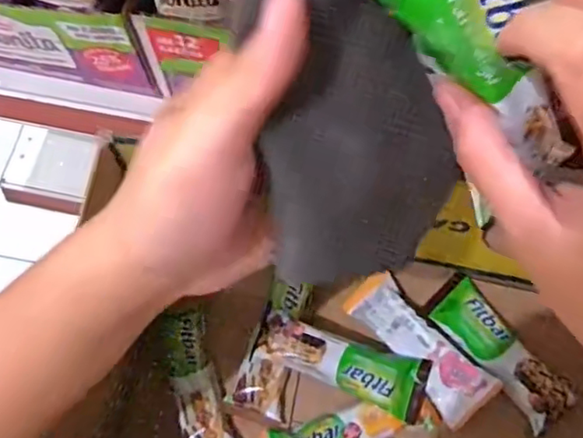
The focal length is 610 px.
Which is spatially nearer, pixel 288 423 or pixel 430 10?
pixel 430 10

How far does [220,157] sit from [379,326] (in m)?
0.349

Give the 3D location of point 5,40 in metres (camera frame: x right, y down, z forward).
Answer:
(-0.214, -0.133, 0.452)

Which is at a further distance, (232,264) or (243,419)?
(243,419)

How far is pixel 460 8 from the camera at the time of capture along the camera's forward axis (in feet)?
0.570

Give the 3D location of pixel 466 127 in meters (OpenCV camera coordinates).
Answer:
(0.056, -0.029, 0.195)

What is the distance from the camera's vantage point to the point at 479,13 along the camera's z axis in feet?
0.580

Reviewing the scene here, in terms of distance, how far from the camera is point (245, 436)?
485mm

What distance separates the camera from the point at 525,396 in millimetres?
463

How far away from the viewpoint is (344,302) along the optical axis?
0.527 m

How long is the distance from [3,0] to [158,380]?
11.93 inches

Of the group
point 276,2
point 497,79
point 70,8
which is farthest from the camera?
point 70,8

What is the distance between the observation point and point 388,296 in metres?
0.507

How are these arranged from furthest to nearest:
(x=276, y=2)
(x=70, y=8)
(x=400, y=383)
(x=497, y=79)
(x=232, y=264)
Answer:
(x=400, y=383) > (x=70, y=8) > (x=232, y=264) > (x=497, y=79) > (x=276, y=2)

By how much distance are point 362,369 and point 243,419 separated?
0.107m

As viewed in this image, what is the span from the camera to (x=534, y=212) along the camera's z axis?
0.186 meters

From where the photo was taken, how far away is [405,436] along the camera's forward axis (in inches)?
18.66

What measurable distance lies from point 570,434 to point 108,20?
0.439 metres

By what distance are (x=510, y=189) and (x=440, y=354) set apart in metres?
0.302

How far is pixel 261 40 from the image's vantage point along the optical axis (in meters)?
0.167

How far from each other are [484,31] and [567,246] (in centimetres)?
6.8

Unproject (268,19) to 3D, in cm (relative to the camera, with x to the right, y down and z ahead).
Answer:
(-0.6, -5.4, 16.4)

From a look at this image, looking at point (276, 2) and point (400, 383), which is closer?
point (276, 2)
